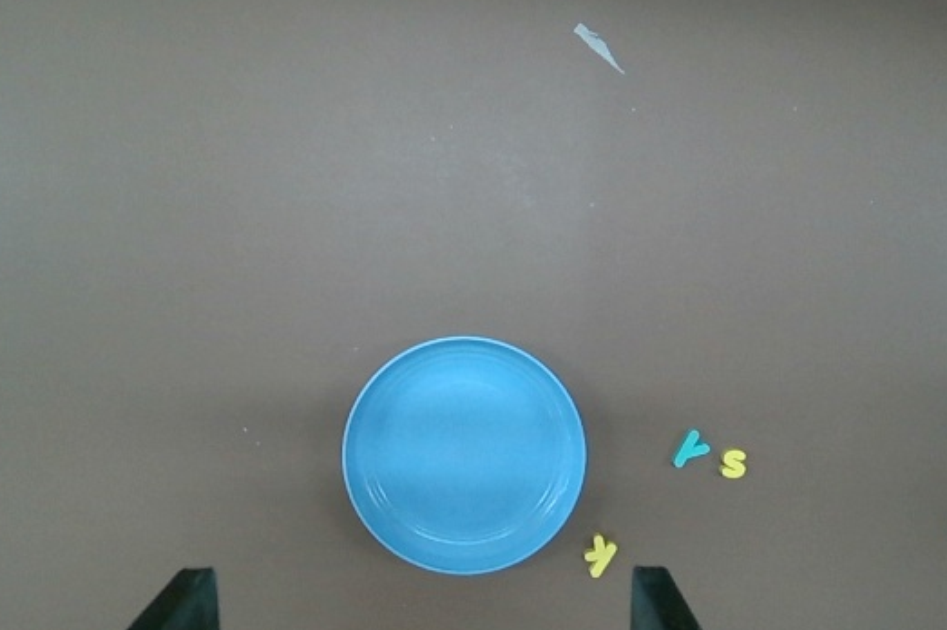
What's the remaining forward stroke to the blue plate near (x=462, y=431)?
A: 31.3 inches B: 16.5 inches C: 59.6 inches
B
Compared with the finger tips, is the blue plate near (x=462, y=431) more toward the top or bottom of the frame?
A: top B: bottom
A
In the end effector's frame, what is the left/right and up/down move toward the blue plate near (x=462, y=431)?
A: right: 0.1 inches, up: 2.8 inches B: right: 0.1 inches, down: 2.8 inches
B
